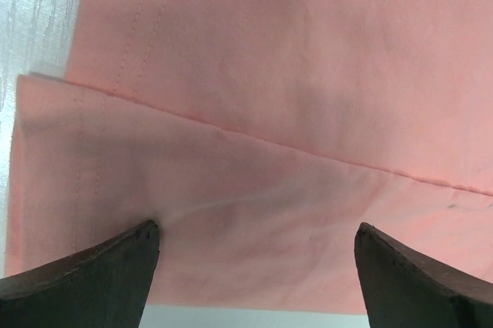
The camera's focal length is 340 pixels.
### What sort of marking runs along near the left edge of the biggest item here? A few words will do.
A line of stitching

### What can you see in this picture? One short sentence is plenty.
A pink cloth lies on a pale surface, with two dark gripper fingers at the bottom.

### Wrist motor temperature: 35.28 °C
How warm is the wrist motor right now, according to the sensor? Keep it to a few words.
35.28 °C

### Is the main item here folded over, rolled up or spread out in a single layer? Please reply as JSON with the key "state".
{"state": "folded over"}

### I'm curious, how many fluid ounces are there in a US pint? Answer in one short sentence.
There are 16 US fluid ounces in a US pint.

